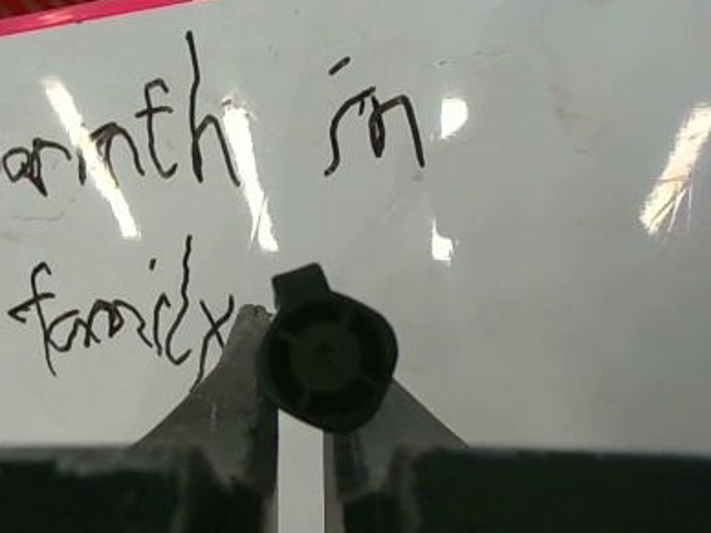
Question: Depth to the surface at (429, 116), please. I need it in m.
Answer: Around 0.222 m.

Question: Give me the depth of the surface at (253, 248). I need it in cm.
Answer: Estimated at 25.0 cm.

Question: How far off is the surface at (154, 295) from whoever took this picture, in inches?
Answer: That's 10.5 in.

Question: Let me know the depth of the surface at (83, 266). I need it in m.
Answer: Somewhere near 0.271 m.

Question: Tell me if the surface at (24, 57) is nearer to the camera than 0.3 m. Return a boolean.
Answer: true

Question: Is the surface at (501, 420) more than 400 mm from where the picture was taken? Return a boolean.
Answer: false

